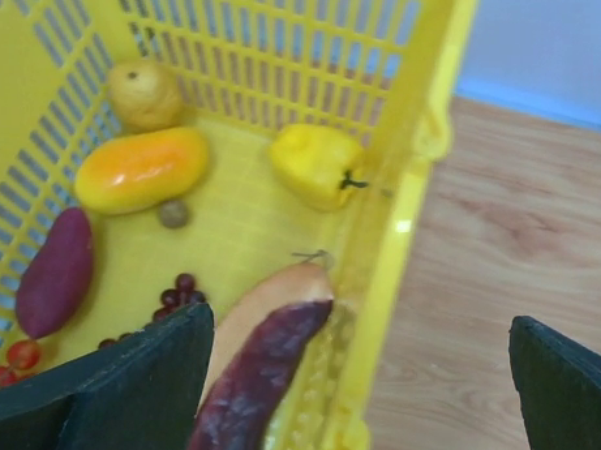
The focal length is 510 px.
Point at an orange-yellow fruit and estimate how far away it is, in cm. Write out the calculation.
Position in the image: (146, 97)
Opposite edges: (137, 61), (152, 130)
Size in the image = √((152 − 137)² + (130 − 61)²) = 71 px
True size ≈ 6.0 cm
Depth = focal length × true size / size in the image = 510 × 6.0 / 71 = 43.1 cm
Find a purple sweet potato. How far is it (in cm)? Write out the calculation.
Position in the image: (56, 279)
Opposite edges: (26, 333), (89, 225)
Size in the image = √((89 − 26)² + (333 − 225)²) = 125 px
True size ≈ 10.3 cm
Depth = focal length × true size / size in the image = 510 × 10.3 / 125 = 42.0 cm
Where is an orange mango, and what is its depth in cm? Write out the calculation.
Position in the image: (140, 171)
Opposite edges: (75, 184), (208, 160)
Size in the image = √((208 − 75)² + (184 − 160)²) = 135 px
True size ≈ 11.6 cm
Depth = focal length × true size / size in the image = 510 × 11.6 / 135 = 43.8 cm
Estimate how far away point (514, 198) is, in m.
0.541
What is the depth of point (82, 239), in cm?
43.6
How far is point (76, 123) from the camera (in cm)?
43.8
